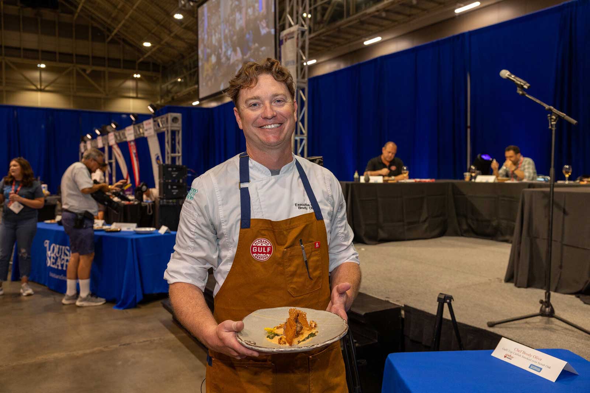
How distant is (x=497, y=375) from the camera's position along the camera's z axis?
3.62 feet

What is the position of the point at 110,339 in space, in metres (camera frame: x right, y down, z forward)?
(-1.38, 1.06, 3.31)

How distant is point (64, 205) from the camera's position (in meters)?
3.97

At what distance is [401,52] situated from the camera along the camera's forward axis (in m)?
9.23

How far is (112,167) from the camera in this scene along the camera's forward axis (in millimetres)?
11820

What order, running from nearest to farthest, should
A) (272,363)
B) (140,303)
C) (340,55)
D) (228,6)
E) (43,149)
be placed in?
(272,363), (140,303), (228,6), (340,55), (43,149)

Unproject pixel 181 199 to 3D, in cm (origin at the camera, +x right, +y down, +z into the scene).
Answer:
(-143, 4, 562)

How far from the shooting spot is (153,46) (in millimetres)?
16297

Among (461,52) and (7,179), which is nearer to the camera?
(7,179)

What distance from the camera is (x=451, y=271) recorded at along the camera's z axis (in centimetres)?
382

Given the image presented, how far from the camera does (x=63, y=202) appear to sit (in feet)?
13.1

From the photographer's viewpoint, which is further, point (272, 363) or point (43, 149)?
point (43, 149)

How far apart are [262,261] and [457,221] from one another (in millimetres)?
5462

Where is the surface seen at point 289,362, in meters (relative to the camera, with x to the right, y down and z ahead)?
(-0.01, 0.41, 1.10)

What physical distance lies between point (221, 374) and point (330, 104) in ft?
33.8

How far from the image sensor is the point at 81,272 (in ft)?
13.2

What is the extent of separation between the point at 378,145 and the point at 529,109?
3243 millimetres

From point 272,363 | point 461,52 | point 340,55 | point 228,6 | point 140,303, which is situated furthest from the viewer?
point 340,55

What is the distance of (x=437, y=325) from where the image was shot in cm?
177

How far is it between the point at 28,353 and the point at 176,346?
3.23ft

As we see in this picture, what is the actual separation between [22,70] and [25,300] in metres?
14.2

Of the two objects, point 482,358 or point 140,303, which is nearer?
point 482,358

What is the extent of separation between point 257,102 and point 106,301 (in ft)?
12.5
